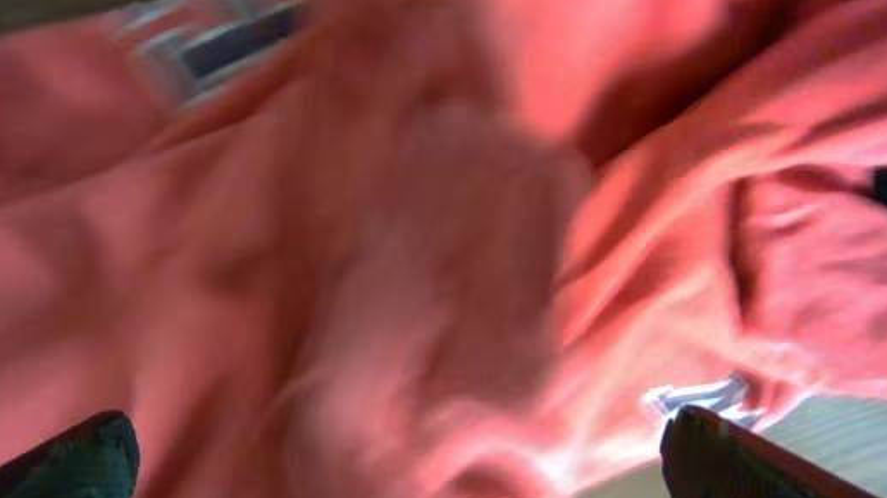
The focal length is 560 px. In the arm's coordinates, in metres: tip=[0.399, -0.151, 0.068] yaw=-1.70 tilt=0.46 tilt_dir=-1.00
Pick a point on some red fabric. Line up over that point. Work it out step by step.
Red fabric: pixel (322, 267)
Going straight down, the gripper lands at: (318, 328)
Gap right in the picture ≈ 0.002 m
Gap up in the picture ≈ 0.015 m
Picture right, in the arm's axes = (cos(yaw), sin(yaw)) = (cos(-1.70), sin(-1.70)) = (-0.129, -0.992)
Picture up, in the arm's axes = (-sin(yaw), cos(yaw)) = (0.992, -0.129)
Move = gap right * picture right + gap up * picture up = 0.002 * (-0.129, -0.992) + 0.015 * (0.992, -0.129) = (0.015, -0.004) m
New position = tip + move = (0.399, -0.151) + (0.015, -0.004) = (0.414, -0.155) m
Length of the move = sqrt(0.015^2 + (-0.004)^2) = 0.016 m
Lined up to begin with (within 0.02 m)? 0.016 < 0.02, so yes
